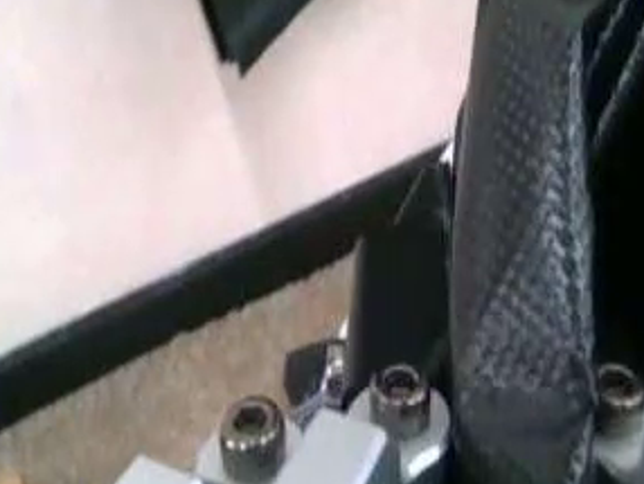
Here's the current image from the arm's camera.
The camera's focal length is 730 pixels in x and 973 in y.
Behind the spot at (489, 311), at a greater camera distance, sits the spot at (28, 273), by 44 cm.
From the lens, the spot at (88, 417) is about 58 cm away.
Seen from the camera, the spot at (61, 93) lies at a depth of 47 cm.
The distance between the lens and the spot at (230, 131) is 53 cm.
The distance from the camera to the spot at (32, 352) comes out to 56 cm.
